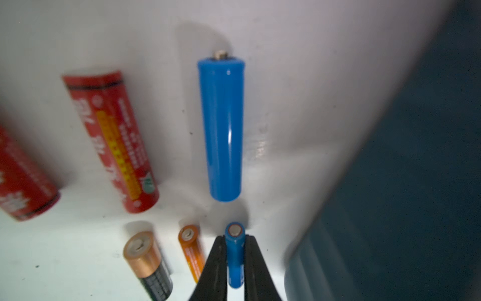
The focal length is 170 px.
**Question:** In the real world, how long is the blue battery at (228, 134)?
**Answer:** 4.9 centimeters.

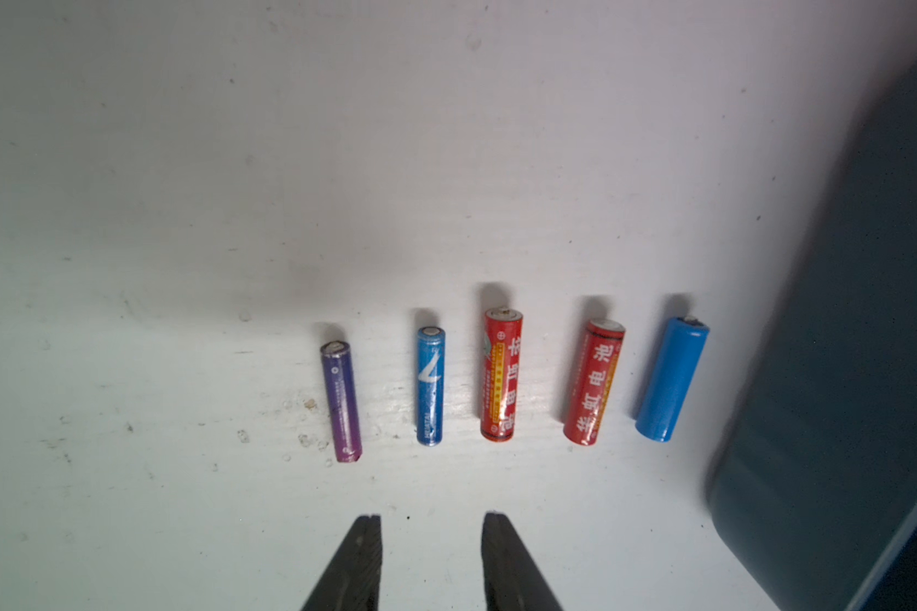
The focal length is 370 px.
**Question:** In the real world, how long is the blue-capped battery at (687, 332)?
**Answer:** 5.0 centimeters.

